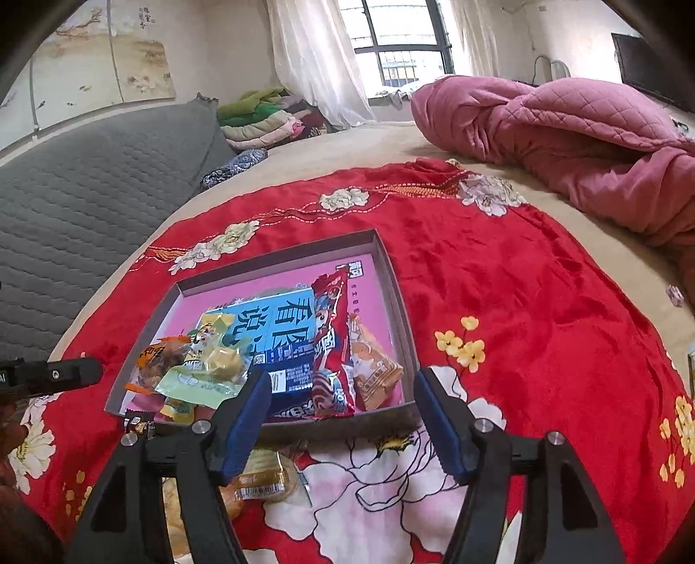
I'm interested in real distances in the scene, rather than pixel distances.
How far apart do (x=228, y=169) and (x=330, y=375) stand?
1.276m

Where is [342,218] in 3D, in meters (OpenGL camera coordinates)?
(-0.003, 0.136, -0.410)

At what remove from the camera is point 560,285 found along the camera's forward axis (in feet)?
0.702

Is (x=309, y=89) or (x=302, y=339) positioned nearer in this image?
(x=302, y=339)

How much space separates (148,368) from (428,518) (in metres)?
0.256

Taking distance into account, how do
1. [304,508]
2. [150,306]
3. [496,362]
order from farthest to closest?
[150,306], [496,362], [304,508]

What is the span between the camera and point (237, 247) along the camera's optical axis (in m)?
0.429

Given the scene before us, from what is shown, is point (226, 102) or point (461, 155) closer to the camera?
point (461, 155)

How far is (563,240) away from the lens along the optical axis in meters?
0.251

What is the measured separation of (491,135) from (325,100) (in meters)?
2.184

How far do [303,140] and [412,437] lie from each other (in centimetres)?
176.4

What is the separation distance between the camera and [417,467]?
0.134 metres

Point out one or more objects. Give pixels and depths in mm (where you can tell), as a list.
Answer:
- gold packet (265,477): 134 mm
- shallow pink box lid (382,260)
- rolled pink quilt (565,143)
- grey padded headboard (87,195)

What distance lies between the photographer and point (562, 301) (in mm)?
200

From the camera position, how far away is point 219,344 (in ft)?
0.701

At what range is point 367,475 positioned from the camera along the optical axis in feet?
0.455

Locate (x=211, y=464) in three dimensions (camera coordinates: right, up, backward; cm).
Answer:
(-3.8, -4.6, -5.9)

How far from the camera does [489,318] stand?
0.210m
